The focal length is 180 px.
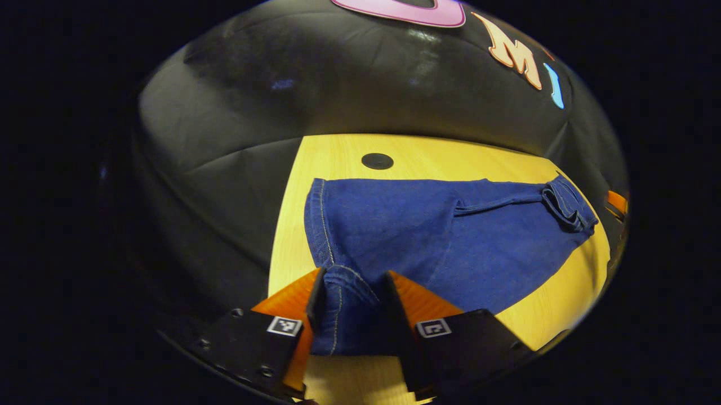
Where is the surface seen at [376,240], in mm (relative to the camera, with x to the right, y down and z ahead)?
(16, 38, 169)

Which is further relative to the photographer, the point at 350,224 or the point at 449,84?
the point at 449,84

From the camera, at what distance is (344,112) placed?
1.080 ft

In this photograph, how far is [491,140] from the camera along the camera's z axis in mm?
417

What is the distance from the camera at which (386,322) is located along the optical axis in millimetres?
107

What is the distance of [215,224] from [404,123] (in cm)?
63.1

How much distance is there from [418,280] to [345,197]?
129mm

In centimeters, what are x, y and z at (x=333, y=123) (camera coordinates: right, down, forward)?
(-5.8, -20.1, 34.8)

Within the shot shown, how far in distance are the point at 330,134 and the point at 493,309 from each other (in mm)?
440

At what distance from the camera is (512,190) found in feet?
0.794

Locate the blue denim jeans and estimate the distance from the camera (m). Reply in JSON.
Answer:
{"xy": [450, 235], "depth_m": 0.173}

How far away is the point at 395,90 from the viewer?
0.953 ft

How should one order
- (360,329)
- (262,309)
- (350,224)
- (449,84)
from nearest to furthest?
1. (262,309)
2. (360,329)
3. (350,224)
4. (449,84)

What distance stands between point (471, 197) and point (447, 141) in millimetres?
271

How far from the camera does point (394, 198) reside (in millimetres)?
212

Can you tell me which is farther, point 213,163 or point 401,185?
point 213,163

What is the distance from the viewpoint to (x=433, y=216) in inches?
7.54

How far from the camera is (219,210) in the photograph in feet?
1.347
